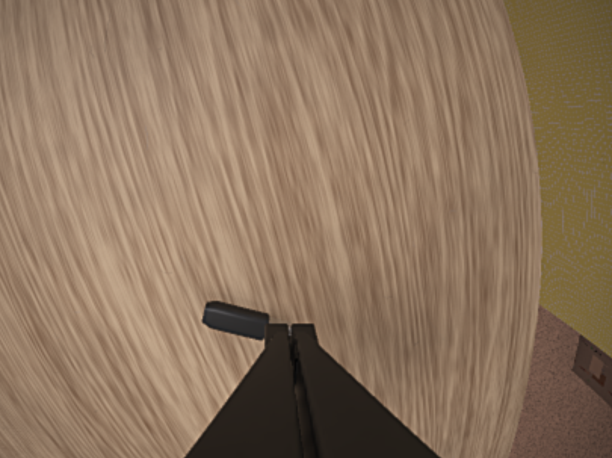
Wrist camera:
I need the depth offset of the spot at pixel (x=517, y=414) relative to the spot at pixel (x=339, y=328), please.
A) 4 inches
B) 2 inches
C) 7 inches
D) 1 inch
B
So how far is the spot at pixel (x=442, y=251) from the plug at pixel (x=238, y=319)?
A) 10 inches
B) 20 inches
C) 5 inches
C
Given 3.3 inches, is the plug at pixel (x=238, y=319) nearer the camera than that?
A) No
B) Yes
A
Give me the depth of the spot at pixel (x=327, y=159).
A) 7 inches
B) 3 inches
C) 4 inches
A
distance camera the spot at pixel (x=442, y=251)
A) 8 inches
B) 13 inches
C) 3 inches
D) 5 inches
A
